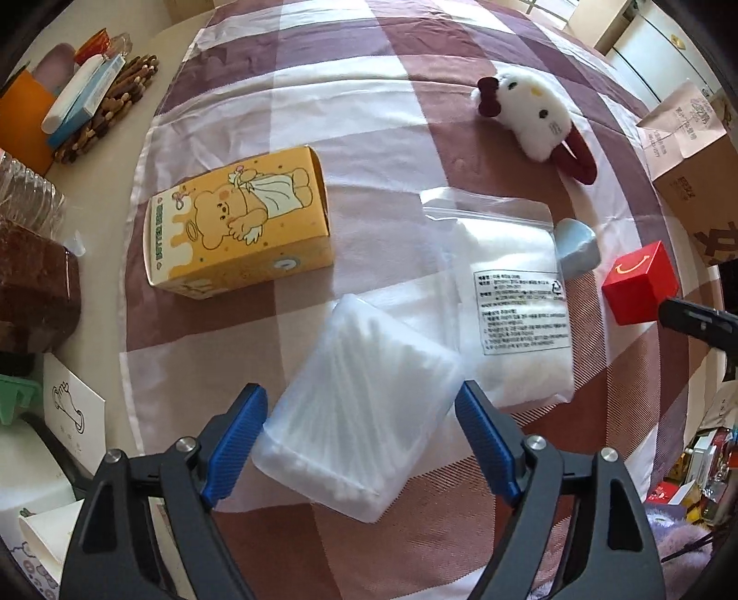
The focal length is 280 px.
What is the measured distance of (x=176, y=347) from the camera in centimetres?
13.3

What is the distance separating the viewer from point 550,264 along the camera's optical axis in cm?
12.4

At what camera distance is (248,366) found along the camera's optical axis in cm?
13.5

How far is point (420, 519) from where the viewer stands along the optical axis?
0.415 feet

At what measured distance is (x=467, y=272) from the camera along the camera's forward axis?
4.97 inches

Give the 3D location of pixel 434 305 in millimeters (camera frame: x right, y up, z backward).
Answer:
(38, 2, -145)

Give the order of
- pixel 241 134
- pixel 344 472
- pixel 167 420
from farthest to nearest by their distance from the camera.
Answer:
pixel 241 134
pixel 167 420
pixel 344 472

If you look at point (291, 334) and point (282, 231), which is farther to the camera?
point (291, 334)

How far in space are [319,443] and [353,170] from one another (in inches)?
5.64

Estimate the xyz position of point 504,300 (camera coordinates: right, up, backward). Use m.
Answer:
(0.064, 0.004, -0.116)

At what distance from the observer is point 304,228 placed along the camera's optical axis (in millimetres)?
100

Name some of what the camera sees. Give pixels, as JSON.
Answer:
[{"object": "red box", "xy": [641, 284]}]

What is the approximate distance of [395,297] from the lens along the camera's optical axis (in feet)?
0.47

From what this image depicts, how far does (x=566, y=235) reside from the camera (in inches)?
5.39

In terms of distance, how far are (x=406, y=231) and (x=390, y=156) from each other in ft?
0.17

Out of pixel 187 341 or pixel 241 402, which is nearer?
pixel 241 402

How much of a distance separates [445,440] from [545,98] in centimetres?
23.1

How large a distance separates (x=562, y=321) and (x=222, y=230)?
15.9 centimetres
